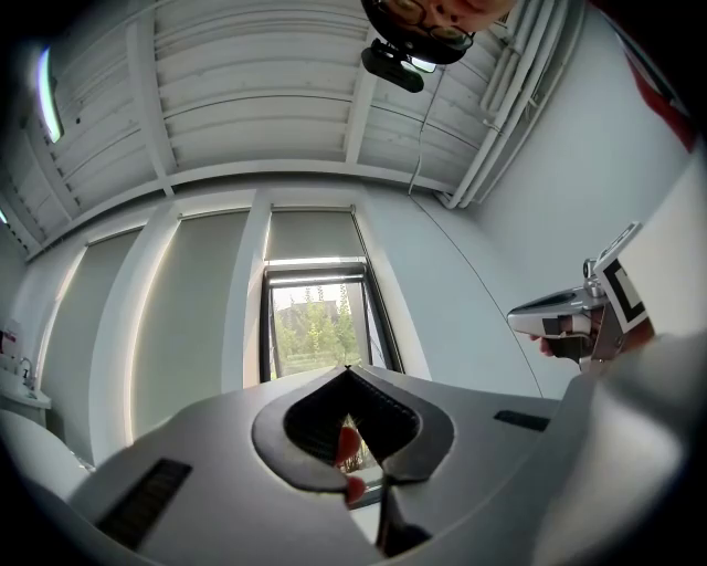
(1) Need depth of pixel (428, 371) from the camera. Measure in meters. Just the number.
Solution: 0.667
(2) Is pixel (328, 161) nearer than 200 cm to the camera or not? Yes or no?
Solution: yes
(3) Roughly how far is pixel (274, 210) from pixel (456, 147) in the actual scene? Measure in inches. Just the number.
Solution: 79.8
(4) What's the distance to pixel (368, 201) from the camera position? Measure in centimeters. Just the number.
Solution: 131.8
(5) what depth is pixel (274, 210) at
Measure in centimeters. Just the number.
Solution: 132.3
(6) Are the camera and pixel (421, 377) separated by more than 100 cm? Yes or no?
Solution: no
